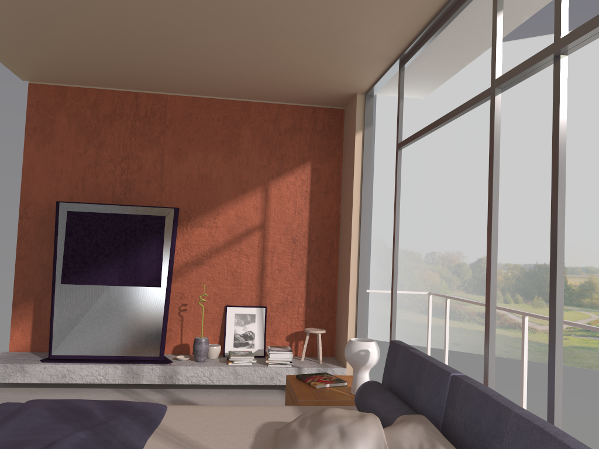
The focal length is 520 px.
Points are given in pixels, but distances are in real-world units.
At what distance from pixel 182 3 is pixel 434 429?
3175 mm

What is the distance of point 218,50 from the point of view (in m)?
4.49

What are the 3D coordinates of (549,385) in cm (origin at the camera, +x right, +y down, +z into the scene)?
(109, 70, 226)

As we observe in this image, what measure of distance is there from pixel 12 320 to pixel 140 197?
1.84 m

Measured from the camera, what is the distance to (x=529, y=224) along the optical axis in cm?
2018

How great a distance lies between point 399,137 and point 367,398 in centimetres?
253

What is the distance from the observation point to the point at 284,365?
5.31 m

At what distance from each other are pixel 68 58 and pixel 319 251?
3216 mm

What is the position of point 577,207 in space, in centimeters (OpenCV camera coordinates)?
(1038, -62, 1937)

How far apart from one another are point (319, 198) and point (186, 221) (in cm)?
152

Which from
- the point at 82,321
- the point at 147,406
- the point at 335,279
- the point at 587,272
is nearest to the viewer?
the point at 147,406

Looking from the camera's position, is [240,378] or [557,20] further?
[240,378]

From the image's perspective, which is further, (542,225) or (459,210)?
(459,210)

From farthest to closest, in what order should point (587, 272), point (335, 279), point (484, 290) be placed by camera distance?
point (484, 290)
point (587, 272)
point (335, 279)

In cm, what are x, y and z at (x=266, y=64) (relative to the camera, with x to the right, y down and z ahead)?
(-30, -147, 478)

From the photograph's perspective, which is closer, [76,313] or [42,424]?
[42,424]

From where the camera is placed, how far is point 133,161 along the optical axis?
18.7ft

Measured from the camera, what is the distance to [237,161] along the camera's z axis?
19.3 feet

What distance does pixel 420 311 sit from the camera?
72.9 feet

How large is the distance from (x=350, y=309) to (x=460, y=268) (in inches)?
679

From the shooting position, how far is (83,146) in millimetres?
5647

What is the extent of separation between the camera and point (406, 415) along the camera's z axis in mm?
2247

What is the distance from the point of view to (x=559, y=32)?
232 cm
